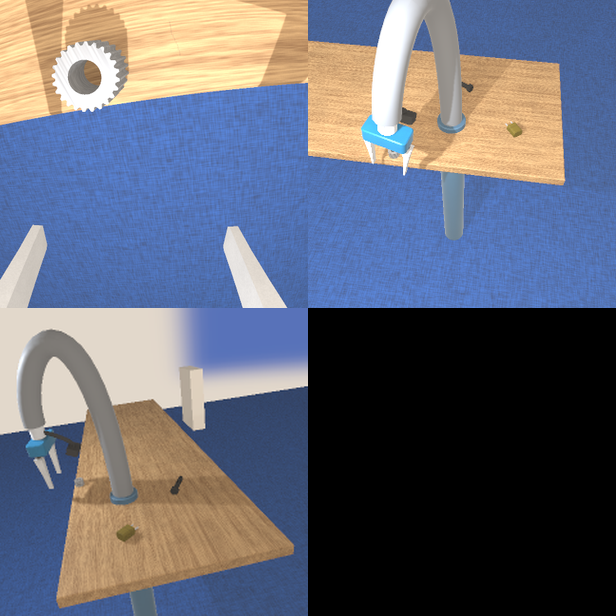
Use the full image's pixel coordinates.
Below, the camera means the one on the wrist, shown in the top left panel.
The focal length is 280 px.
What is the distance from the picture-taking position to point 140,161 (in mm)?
1038

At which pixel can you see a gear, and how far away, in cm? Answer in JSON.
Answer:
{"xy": [77, 80], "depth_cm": 13.0}

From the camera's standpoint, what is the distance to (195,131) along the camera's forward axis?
0.97 meters

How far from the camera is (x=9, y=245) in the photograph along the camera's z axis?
1.31m

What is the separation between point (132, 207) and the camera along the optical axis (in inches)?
44.23

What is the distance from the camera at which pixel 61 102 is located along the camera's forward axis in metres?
0.15

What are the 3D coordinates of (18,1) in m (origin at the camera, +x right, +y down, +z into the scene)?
(-0.073, -0.083, 0.126)

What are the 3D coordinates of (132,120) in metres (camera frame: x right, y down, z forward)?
(-0.073, -0.117, 0.976)

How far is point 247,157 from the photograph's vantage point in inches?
39.17

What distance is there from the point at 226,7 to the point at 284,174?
1012mm

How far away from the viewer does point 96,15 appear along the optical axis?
128 mm

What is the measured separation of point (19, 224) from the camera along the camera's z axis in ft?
4.05
